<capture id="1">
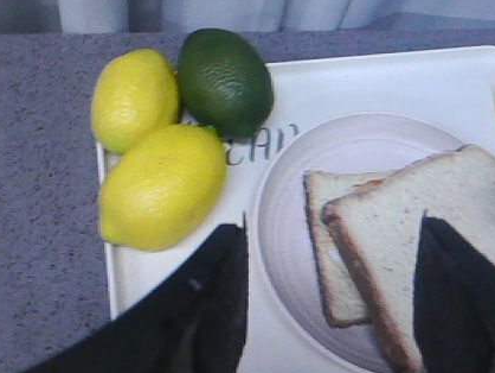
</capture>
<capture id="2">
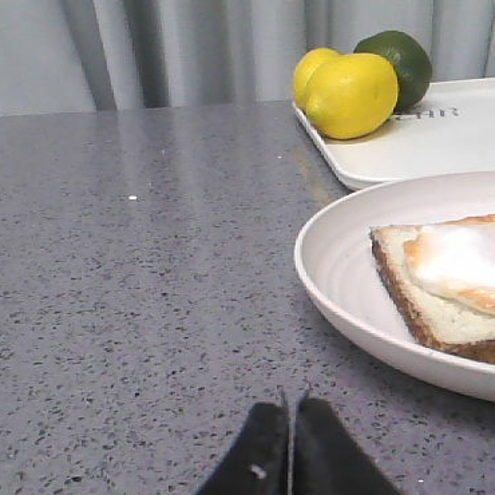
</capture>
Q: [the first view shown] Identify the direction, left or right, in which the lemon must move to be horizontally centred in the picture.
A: right
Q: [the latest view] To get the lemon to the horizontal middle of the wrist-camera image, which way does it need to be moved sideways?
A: left
